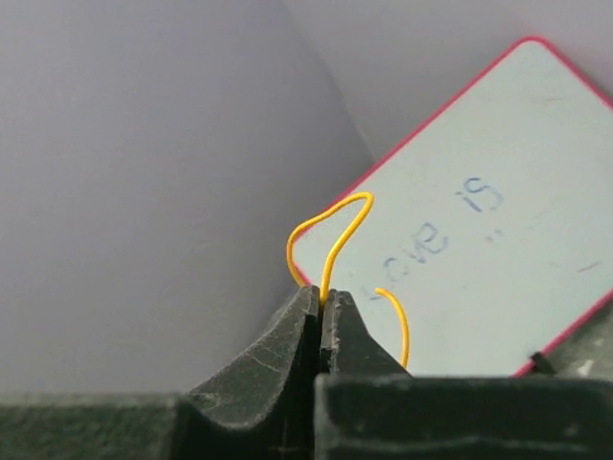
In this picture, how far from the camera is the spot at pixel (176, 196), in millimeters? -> Close to 821 millimeters.
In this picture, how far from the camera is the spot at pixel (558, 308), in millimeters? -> Close to 606 millimeters.
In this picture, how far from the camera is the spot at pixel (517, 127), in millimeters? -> Close to 647 millimeters.
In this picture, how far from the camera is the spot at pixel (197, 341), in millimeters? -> Close to 875 millimeters.
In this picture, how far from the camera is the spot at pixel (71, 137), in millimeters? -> Close to 717 millimeters.
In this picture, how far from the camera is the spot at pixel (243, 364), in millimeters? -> Close to 94 millimeters.
